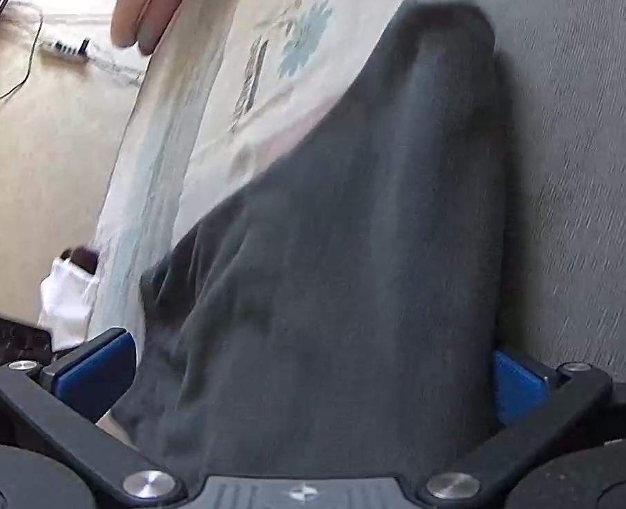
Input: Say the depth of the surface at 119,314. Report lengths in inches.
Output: It's roughly 27.4 in from the lens.
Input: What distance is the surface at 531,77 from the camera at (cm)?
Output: Estimated at 15.9 cm.
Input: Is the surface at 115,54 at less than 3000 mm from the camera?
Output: Yes.
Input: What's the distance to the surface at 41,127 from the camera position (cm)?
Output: It's roughly 174.2 cm from the lens.
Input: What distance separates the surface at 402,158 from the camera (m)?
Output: Estimated at 0.170 m.
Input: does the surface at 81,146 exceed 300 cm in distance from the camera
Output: No.
